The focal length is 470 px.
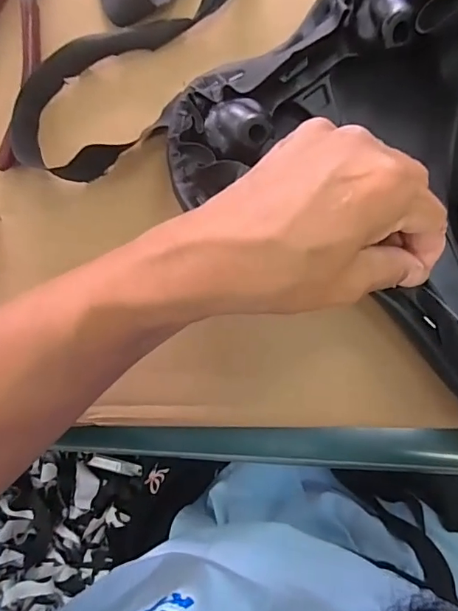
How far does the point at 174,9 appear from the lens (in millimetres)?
271

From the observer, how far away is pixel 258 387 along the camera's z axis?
294 mm

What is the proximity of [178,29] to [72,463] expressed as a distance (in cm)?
96.9

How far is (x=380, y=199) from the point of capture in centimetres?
16.6

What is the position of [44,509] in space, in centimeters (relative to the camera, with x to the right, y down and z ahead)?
(-39.4, 43.5, 100.2)

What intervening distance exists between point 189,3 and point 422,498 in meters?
0.430

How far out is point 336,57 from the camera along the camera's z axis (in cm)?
23.1

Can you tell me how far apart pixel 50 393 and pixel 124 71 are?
0.690ft

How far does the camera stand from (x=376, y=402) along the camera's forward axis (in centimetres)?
27.6

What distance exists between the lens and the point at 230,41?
28.4cm

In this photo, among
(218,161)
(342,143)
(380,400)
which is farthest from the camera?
(380,400)

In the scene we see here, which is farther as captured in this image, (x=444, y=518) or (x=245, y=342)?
(x=444, y=518)

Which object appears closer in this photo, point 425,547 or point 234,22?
point 234,22

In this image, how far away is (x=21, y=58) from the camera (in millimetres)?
284

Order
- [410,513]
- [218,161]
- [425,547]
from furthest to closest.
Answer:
[410,513] → [425,547] → [218,161]

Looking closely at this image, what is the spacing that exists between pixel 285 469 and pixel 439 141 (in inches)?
12.10

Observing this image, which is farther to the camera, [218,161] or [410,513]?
[410,513]

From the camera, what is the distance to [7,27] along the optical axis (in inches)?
11.18

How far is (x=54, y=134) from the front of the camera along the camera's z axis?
0.934ft

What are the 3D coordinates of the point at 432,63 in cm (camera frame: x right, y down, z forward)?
(9.6, -11.5, 21.9)

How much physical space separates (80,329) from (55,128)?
176mm

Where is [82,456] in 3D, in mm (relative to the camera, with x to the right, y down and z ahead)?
(-325, 335, 1042)

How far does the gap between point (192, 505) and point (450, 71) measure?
0.383 metres
